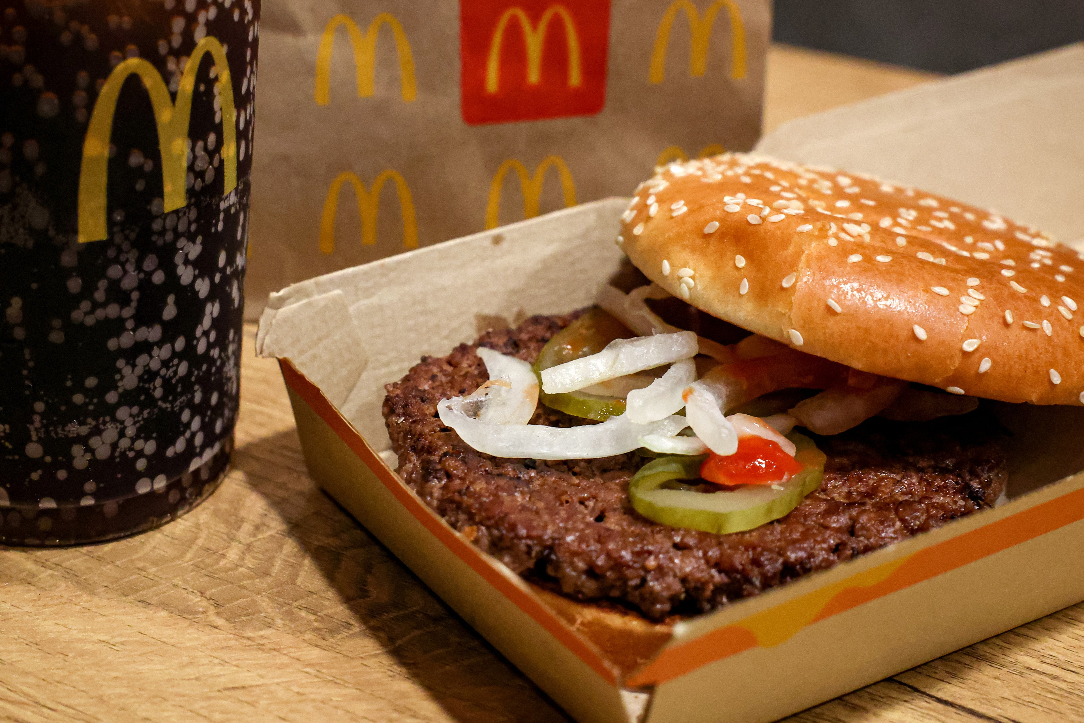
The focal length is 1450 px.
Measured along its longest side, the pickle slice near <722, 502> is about 31mm.
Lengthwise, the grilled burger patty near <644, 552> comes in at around 101mm.
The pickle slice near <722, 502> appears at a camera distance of 243mm.
